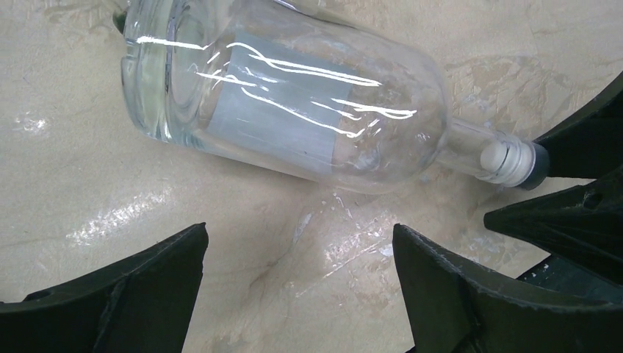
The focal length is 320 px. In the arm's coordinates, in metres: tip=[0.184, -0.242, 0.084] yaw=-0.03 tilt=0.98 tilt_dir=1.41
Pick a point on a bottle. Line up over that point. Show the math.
Bottle: pixel (206, 62)
Going straight down, the gripper lands at: (283, 226)
Error right in the image ≈ -0.049 m
Error up in the image ≈ 0.087 m
Image right, in the arm's axes = (cos(yaw), sin(yaw)) = (cos(-0.03), sin(-0.03)) = (1.000, -0.030)
Image up, in the arm's axes = (-sin(yaw), cos(yaw)) = (0.030, 1.000)
Move = error right × image right + error up × image up = -0.049 × (1.000, -0.030) + 0.087 × (0.030, 1.000) = (-0.046, 0.088) m
New position = tip + move = (0.184, -0.242) + (-0.046, 0.088) = (0.138, -0.154) m
Length of the move = √((-0.046)² + 0.088²) = 0.099 m
Lined up before moving (within 0.02 m)? 0.099 ≥ 0.02, so no
